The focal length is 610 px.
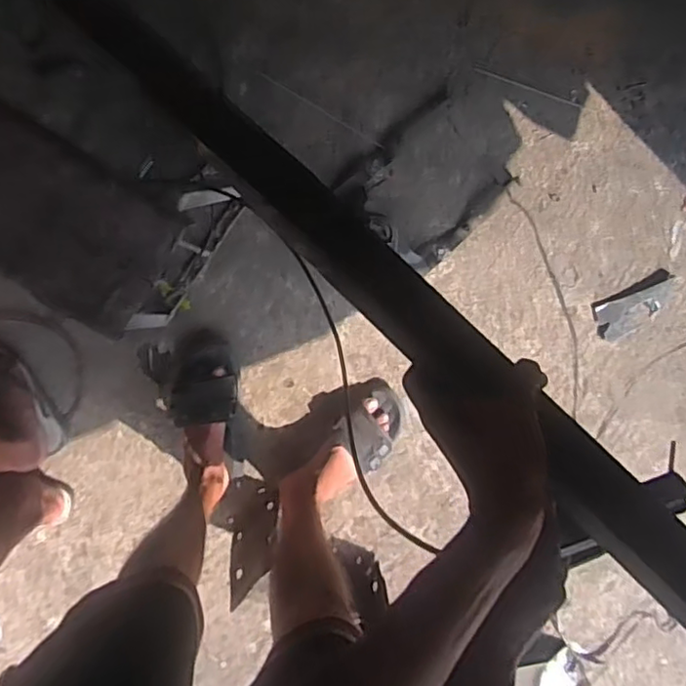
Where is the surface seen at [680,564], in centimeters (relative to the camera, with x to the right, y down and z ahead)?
(22.8, 14.1, 43.1)

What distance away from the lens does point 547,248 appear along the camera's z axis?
1175 millimetres

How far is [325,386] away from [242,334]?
18.4cm

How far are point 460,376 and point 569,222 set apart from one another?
85.8cm

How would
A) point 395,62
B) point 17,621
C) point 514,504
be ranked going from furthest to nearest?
point 17,621 > point 395,62 > point 514,504

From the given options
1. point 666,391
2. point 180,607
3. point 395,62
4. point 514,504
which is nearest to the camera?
point 514,504

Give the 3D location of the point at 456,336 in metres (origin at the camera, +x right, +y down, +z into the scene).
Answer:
(0.085, -0.009, 0.444)

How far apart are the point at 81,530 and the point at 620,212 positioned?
1200 mm

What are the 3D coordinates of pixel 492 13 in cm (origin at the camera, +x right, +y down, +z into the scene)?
(29.8, -64.9, 106.6)

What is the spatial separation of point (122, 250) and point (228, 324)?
18.79 inches

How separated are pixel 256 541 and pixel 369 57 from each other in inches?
35.68

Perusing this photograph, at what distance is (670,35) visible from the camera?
3.599ft

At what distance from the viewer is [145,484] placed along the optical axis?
1274mm

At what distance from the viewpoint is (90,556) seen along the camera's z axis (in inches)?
51.78

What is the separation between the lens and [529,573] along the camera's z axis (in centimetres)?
46.2

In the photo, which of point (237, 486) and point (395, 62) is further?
point (237, 486)

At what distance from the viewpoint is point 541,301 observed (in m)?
1.187

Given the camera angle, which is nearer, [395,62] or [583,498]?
[583,498]

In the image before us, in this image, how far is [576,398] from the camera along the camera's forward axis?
1.208 metres

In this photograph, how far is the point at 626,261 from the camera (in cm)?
118.0

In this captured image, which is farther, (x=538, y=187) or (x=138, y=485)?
(x=138, y=485)

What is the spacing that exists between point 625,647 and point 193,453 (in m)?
0.878

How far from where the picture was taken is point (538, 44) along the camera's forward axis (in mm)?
1091
